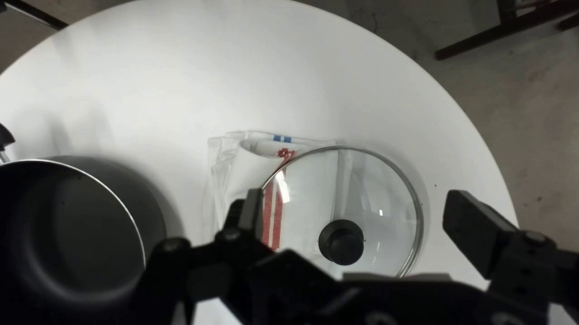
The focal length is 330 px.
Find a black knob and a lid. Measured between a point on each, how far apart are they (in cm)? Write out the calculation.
Black knob: pixel (340, 240), depth ≈ 41.7 cm
Lid: pixel (342, 210), depth ≈ 45.8 cm
Gap in the image plane ≈ 3.3 cm
Depth gap = 45.8 - 41.7 = 4.1 cm
Straight-line distance = √(gap in the image plane² + depth gap²) = √(3.3² + 4.1²) = 5.3 cm
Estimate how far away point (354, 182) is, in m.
0.470
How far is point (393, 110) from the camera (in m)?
0.467
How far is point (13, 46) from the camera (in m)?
1.177
